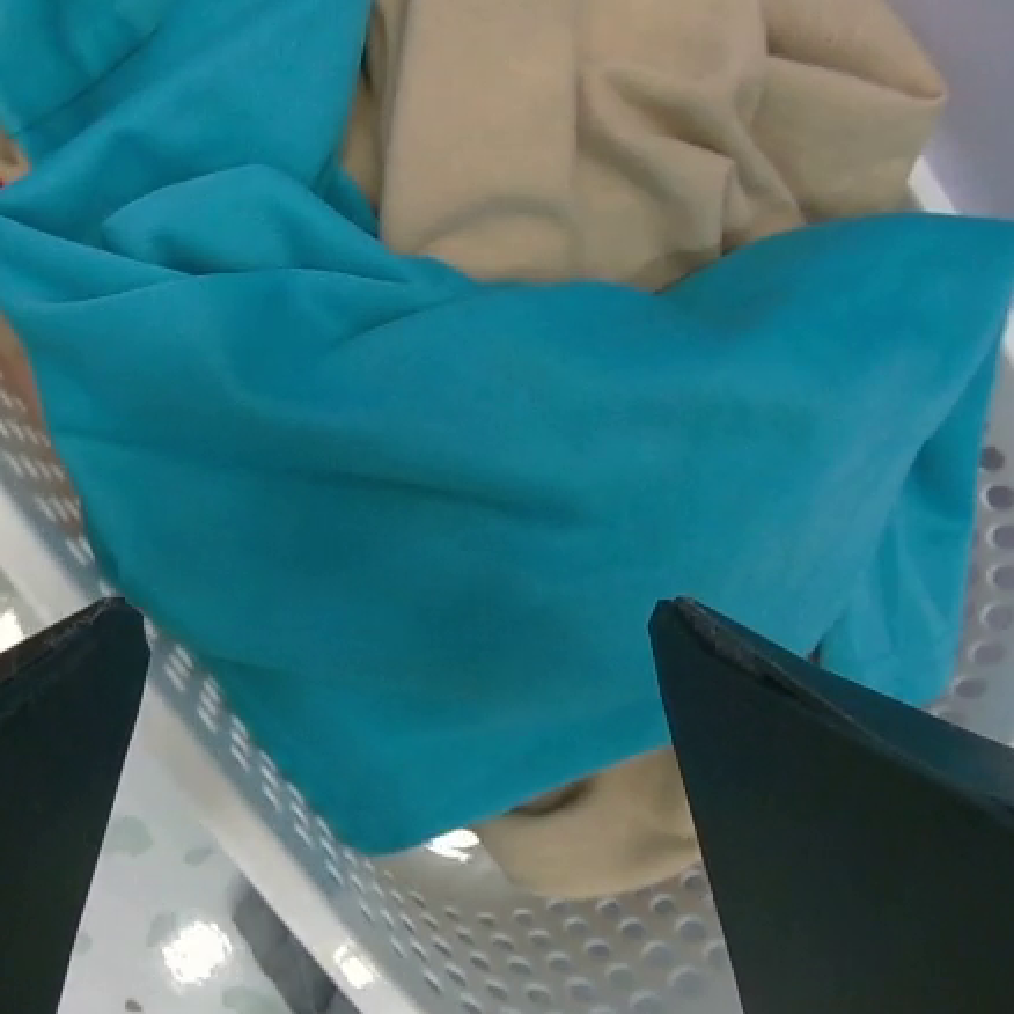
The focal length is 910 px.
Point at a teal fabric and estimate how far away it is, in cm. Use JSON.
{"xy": [408, 494], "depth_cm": 17.9}
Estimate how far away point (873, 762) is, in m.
0.081
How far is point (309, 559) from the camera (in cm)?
18.6
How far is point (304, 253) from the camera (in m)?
0.171
